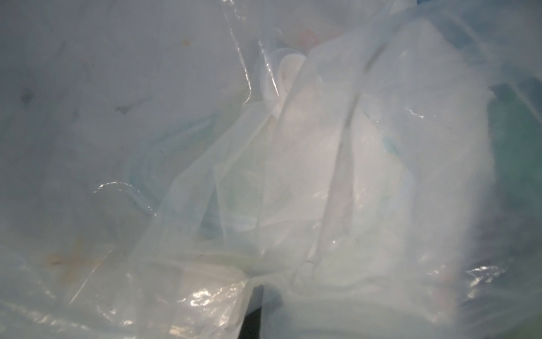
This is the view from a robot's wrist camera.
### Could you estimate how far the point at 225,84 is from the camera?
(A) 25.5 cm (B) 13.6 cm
(B) 13.6 cm

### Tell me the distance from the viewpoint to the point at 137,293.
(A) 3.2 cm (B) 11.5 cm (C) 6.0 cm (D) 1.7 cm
(B) 11.5 cm

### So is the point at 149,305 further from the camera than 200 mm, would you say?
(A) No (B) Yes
(A) No

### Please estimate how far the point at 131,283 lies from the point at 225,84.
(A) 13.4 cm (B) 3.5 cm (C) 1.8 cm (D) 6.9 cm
(A) 13.4 cm

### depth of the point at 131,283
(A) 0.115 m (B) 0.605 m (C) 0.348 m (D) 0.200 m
(A) 0.115 m

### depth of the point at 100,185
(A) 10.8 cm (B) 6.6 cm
(A) 10.8 cm

